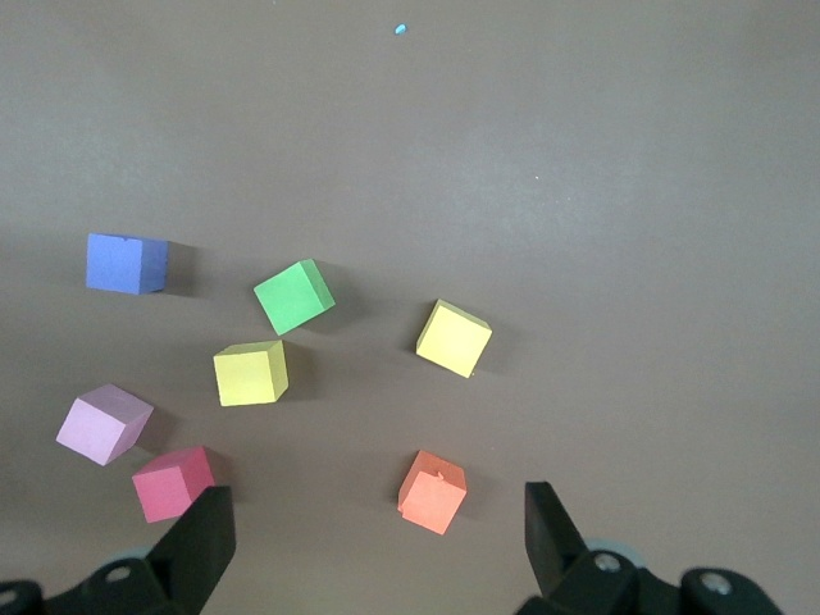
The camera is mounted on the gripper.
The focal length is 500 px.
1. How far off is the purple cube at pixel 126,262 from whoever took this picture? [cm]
52.8 centimeters.
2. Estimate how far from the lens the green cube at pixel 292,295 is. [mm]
528 millimeters.
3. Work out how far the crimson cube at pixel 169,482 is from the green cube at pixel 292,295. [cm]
26.7 centimeters.
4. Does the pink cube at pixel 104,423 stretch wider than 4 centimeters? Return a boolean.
True
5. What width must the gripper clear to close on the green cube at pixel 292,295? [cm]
7.3 centimeters.
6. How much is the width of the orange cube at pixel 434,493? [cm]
6.8 centimeters.
